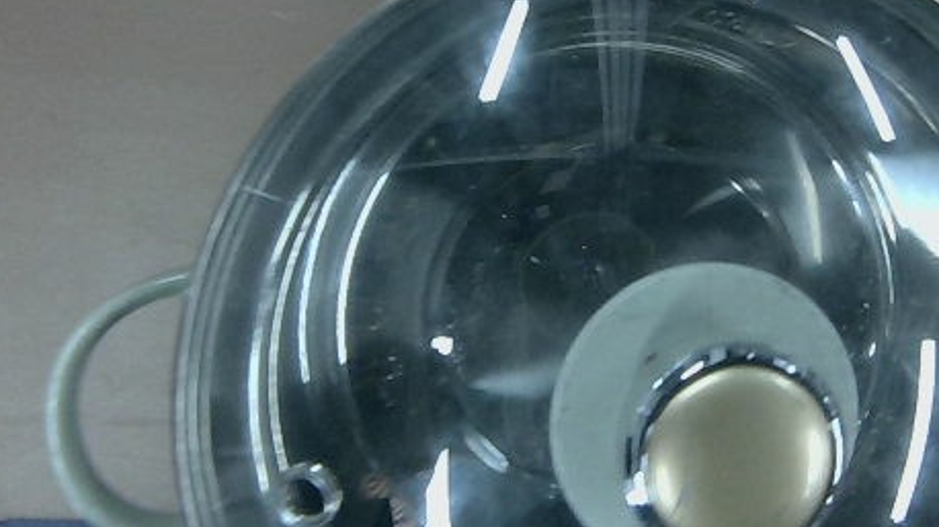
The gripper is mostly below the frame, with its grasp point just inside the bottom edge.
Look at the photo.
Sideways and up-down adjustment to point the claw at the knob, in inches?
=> 0.6 inches to the right / 0.1 inches up
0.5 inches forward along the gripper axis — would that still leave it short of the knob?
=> yes
